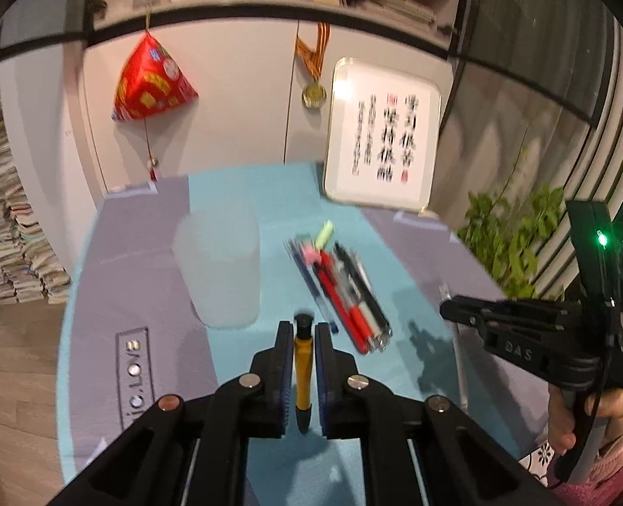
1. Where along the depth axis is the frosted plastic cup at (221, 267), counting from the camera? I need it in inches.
6.9 in
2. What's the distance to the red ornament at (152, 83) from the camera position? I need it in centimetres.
33.9 cm
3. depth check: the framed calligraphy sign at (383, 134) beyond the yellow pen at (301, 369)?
yes
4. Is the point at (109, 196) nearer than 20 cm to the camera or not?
no
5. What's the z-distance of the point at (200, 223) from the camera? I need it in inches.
8.3 in
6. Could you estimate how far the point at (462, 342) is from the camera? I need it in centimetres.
25.6 cm
